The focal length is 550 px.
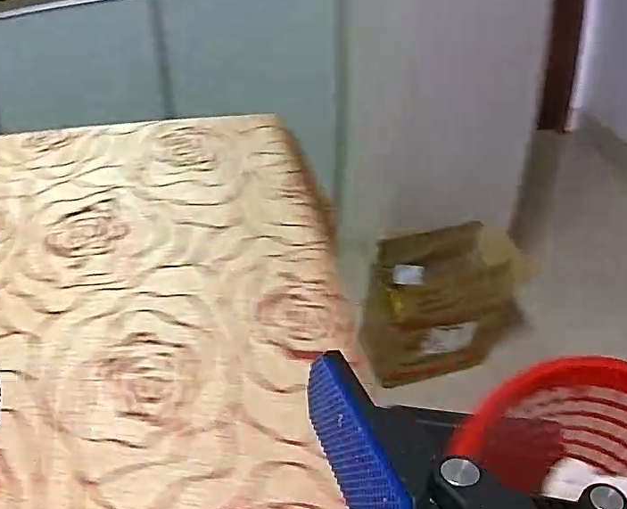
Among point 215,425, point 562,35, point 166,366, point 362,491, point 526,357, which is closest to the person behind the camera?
point 362,491

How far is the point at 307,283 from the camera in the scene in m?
0.33

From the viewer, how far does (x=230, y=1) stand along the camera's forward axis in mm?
975

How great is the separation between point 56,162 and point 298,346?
0.961 ft

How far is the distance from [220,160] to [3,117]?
0.76 metres

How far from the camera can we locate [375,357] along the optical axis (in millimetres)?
1147

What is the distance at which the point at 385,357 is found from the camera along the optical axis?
1.08 meters

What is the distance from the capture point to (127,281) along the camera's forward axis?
32.5 cm

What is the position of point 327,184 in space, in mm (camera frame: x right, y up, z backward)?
(36, 164, -1307)

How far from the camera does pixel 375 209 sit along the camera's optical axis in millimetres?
1135

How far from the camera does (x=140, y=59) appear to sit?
0.98 m

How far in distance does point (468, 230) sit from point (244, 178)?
0.81m

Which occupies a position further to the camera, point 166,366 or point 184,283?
point 184,283

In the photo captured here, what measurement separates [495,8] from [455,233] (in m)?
0.46

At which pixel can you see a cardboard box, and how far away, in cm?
(441, 301), 102.7 cm

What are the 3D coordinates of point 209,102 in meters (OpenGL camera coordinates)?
(-0.207, 0.313, -1.083)

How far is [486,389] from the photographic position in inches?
44.48

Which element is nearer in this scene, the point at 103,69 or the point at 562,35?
the point at 103,69
